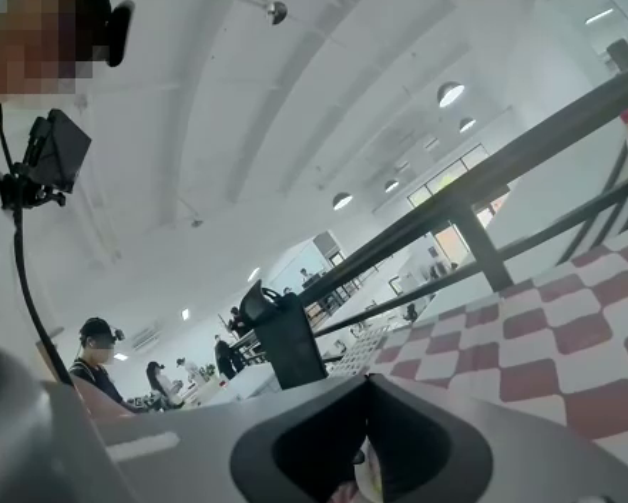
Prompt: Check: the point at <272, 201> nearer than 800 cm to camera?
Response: Yep.

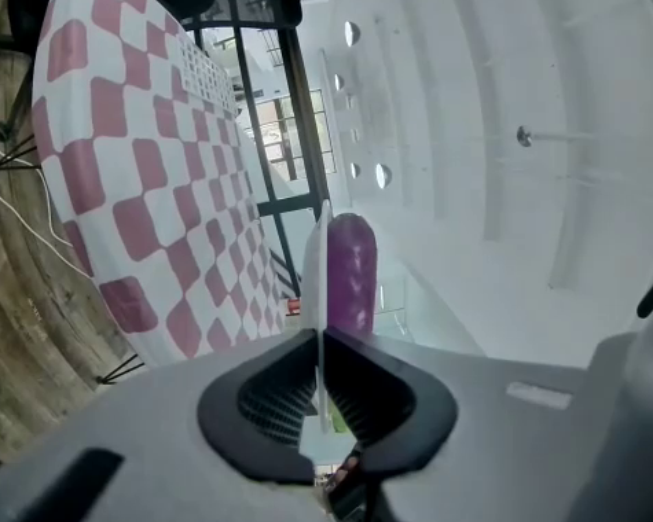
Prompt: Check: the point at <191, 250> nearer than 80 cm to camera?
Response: Yep.

